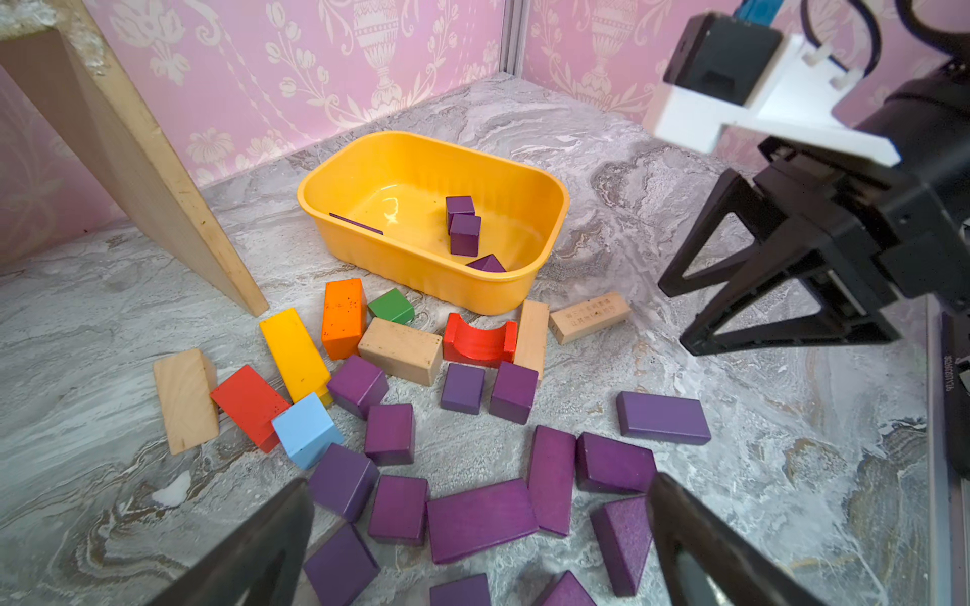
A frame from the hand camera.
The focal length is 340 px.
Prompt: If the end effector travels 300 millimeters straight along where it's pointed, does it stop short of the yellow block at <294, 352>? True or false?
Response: False

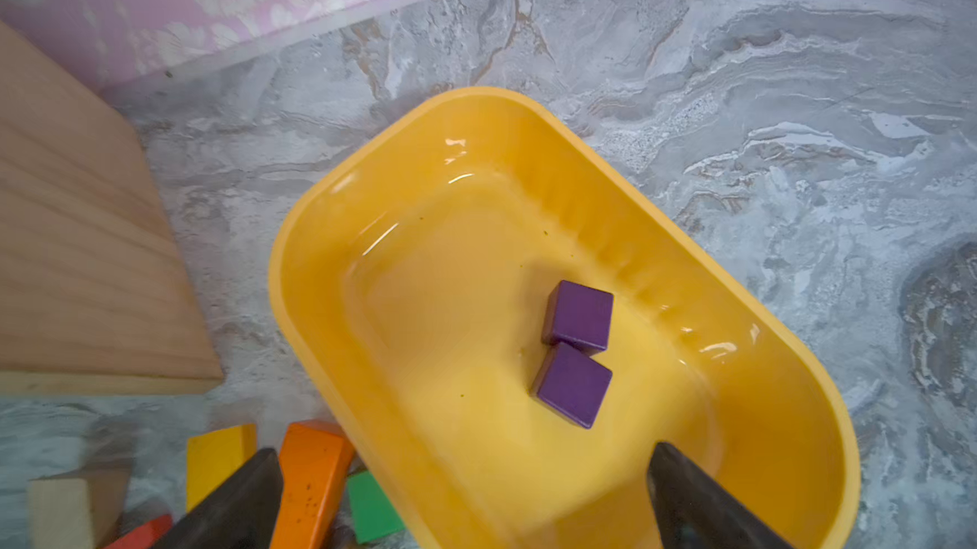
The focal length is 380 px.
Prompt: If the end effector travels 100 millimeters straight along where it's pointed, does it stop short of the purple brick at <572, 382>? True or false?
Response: False

